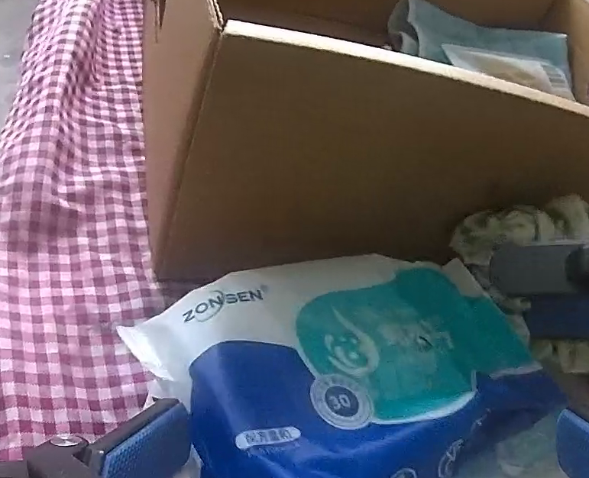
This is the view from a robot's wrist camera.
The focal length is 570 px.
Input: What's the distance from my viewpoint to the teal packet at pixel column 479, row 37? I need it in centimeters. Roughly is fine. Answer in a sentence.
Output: Measured from the camera, the teal packet at pixel column 479, row 37 is 45 centimeters away.
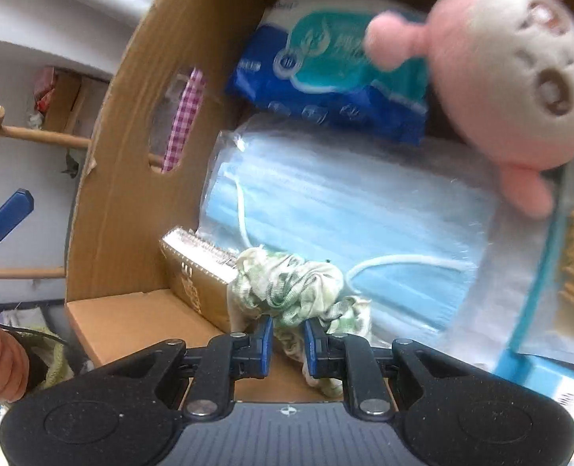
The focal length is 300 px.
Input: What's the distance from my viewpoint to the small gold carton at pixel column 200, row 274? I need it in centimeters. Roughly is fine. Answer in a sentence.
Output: Measured from the camera, the small gold carton at pixel column 200, row 274 is 17 centimeters away.
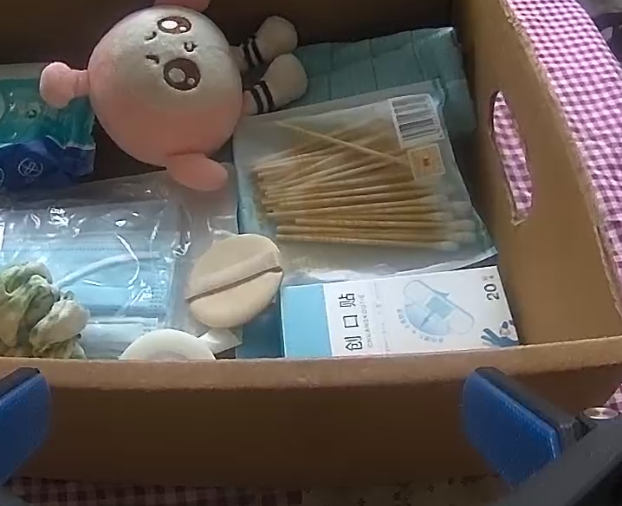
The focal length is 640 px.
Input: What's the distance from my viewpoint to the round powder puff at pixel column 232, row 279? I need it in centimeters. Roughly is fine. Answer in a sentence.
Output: Measured from the camera, the round powder puff at pixel column 232, row 279 is 30 centimeters away.
